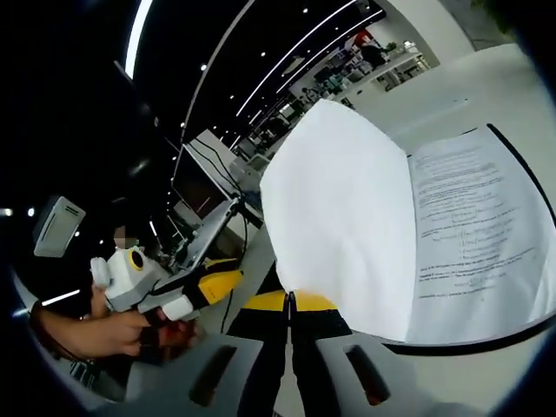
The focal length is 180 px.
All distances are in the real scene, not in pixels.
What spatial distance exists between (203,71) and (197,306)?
131.15 inches

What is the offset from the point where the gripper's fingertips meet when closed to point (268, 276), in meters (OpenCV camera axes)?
(-0.040, 0.073, 0.241)

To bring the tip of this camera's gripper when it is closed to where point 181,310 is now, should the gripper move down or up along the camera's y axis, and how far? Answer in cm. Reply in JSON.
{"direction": "down", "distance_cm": 4.1}

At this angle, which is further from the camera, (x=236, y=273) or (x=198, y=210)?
(x=198, y=210)

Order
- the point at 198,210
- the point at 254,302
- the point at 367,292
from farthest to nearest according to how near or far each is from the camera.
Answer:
the point at 198,210, the point at 367,292, the point at 254,302

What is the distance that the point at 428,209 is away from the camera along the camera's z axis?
0.171 metres

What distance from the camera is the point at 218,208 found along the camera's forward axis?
58.3 centimetres

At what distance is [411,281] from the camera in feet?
0.454

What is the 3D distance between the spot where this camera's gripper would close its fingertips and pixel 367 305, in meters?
0.068

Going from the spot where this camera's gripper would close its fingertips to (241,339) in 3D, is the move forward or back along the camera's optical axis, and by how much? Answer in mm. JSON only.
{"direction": "back", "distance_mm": 69}

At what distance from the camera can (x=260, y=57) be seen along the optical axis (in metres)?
3.083

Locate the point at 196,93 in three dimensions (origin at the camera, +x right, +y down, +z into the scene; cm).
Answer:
(-160.5, -216.3, 253.1)

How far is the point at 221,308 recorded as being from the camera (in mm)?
404

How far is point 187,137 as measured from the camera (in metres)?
3.889

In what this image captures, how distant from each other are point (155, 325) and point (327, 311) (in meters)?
0.191

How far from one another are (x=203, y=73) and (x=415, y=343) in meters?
3.471

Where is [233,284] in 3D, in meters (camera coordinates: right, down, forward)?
(-0.056, 0.078, 0.181)

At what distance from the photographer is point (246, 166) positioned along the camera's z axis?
350.4cm

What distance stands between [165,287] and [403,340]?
0.870ft

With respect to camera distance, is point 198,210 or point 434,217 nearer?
point 434,217

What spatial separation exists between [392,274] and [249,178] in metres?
3.673

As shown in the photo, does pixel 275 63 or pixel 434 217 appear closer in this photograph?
pixel 434 217

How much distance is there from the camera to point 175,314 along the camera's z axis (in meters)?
0.144

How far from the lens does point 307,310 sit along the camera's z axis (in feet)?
0.268

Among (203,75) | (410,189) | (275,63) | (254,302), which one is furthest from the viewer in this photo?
(275,63)

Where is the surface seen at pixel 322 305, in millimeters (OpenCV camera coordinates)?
(20, 48, 85)

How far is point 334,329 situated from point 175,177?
74.9 centimetres
